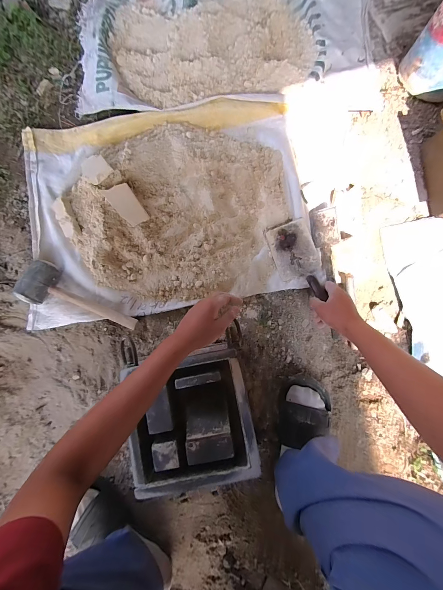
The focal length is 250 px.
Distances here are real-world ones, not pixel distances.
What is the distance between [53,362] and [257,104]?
853mm

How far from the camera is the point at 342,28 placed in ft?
2.35

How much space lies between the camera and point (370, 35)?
721 millimetres

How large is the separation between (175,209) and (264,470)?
2.176ft

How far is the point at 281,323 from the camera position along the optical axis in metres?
0.64

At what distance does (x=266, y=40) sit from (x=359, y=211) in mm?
540

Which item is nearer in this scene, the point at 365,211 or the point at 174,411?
the point at 174,411

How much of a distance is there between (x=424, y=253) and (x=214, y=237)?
52.3cm

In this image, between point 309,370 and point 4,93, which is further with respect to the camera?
point 4,93

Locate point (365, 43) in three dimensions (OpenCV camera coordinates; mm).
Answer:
(408, -715, 714)

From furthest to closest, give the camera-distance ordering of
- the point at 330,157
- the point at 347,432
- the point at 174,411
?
the point at 330,157 > the point at 347,432 > the point at 174,411

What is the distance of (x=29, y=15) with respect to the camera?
0.71 meters

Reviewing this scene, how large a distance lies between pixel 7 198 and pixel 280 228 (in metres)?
0.73

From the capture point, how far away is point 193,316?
0.47 meters

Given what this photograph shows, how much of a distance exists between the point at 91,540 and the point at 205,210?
0.78m

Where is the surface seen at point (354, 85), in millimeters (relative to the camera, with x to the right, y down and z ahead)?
(366, -582, 699)

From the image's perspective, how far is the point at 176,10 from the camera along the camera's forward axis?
0.72 m

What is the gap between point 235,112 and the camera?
66.3 cm

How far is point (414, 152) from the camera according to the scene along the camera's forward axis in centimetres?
68.0

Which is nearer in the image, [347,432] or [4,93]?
[347,432]

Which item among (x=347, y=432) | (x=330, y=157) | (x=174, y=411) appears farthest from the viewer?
(x=330, y=157)

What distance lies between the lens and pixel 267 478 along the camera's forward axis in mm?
586

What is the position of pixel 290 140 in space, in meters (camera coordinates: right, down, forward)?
(0.182, -0.415, 0.676)
